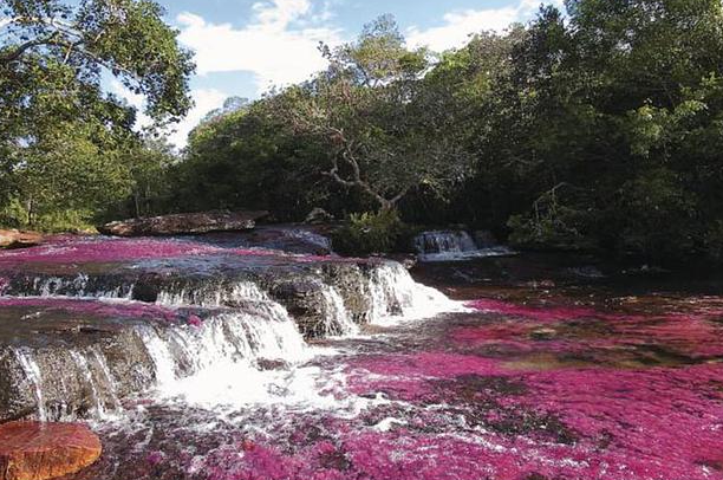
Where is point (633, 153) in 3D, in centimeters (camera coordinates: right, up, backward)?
(749, 239, -1454)

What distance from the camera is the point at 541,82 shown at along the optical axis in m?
21.8

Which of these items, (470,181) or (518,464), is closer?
(518,464)

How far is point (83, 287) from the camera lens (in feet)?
34.6

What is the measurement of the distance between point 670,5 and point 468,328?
12.7 m

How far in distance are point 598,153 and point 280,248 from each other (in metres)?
12.2

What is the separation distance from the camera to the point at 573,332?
9.57m

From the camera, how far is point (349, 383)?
6.91m

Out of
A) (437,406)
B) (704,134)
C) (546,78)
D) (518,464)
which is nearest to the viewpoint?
(518,464)

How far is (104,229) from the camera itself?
25.7 metres

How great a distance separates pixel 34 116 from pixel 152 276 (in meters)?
9.47

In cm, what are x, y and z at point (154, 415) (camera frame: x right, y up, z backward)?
(-234, -198, -593)

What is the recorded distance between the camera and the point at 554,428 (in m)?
5.41

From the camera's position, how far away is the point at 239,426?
5585 mm

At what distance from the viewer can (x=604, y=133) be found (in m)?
17.6

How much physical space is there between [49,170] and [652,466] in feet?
94.2

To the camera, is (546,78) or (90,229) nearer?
(546,78)

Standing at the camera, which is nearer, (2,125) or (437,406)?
(437,406)

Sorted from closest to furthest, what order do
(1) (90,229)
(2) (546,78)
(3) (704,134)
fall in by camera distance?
(3) (704,134) < (2) (546,78) < (1) (90,229)

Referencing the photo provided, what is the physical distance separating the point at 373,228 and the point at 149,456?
16748 millimetres

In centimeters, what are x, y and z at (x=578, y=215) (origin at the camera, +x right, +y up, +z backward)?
(735, 83, -1794)

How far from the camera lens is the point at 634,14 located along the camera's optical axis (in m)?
16.7

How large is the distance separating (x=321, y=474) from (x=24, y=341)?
13.6 ft
